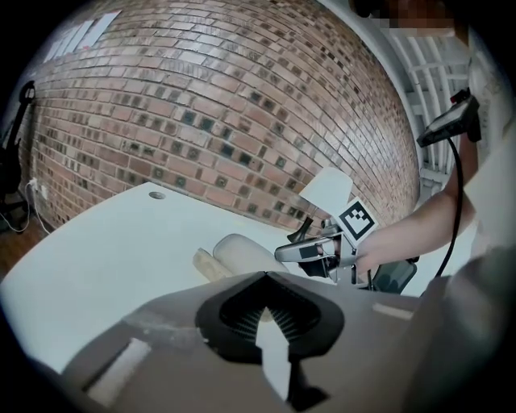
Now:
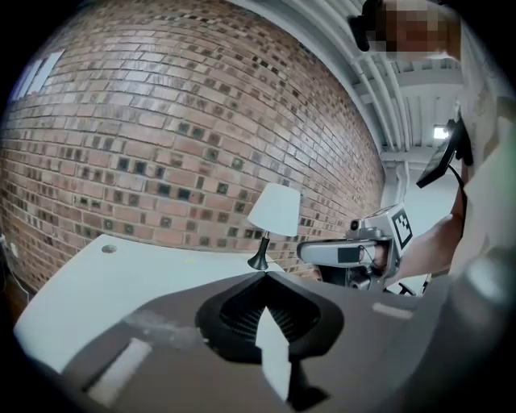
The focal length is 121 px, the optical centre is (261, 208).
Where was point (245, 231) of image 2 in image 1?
[290, 208]
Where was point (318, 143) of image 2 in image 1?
[369, 142]
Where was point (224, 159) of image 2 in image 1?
[288, 135]
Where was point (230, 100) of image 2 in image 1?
[300, 82]
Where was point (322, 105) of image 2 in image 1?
[378, 106]
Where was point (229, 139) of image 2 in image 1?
[295, 117]
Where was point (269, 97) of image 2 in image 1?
[334, 88]
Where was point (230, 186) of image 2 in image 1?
[287, 162]
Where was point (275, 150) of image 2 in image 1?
[332, 138]
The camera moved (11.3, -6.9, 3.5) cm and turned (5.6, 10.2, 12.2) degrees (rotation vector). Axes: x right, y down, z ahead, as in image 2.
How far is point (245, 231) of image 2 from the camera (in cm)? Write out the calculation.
Same point in image 1: (290, 208)
Lens distortion: small
Without the rotation = (290, 208) rotated by (-5.6, -10.2, -12.2) degrees = (269, 216)
Disparity in x = 269 − 245 = 24 px
Pixels from centre = 269 − 261 = 8 px
Depth = (focal length × move right − pixels from centre × move ahead) / disparity = (121 × 11.3 − 8 × 3.5) / 24 = (1367.3 − 28) / 24 = 1339.3 / 24 = 55.8 cm
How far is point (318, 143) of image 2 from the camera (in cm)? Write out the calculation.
Same point in image 1: (369, 142)
Lens distortion: too large to triangulate
Depth ≈ 67.9 cm
